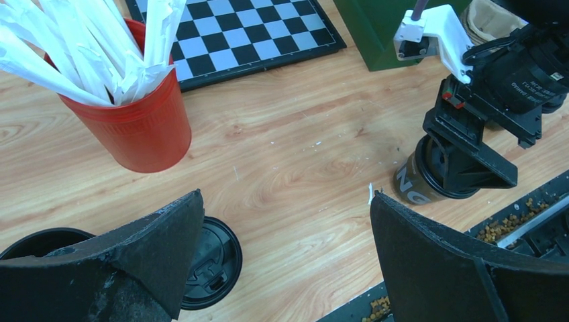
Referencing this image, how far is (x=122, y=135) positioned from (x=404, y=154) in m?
0.39

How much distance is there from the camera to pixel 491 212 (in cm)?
45.0

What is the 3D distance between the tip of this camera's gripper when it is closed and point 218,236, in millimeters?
182

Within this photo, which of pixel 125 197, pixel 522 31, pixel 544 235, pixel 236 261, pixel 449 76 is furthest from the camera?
pixel 544 235

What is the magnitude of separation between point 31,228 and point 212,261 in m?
0.22

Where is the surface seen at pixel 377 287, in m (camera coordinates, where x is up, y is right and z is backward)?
(-0.166, 0.118, -0.388)

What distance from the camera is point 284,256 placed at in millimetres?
369

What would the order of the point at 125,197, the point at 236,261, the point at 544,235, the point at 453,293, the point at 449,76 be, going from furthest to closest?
the point at 544,235 → the point at 125,197 → the point at 236,261 → the point at 449,76 → the point at 453,293

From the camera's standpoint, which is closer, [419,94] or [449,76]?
[449,76]

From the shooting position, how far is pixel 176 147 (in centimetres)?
36.1

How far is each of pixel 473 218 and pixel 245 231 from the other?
0.35 metres

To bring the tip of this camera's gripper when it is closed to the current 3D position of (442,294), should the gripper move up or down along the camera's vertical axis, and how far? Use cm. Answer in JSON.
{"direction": "down", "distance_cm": 1.9}

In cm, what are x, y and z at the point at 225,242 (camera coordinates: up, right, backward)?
(-8.3, -6.8, -30.4)

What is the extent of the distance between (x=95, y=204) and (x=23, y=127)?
0.474 feet

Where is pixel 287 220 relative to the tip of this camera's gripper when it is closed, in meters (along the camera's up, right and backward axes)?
(-0.058, -0.002, -0.238)

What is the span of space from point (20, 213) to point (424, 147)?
1.584ft

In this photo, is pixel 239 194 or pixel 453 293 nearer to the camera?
pixel 453 293

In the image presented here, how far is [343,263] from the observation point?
1.241 feet

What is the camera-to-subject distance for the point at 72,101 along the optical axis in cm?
23.8

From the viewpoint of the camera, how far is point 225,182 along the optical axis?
0.39 m

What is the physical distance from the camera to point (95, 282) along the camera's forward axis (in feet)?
0.21

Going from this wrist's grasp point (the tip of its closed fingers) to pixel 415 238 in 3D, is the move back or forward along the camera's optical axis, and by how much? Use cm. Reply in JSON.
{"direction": "back", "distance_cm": 5.2}

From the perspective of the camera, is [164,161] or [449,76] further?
[164,161]

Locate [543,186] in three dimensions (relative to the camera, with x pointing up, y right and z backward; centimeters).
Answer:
(-3.9, 43.8, -49.4)

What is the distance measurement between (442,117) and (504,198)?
1.064 feet

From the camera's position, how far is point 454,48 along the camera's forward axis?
250 millimetres

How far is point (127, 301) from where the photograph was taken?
0.08 metres
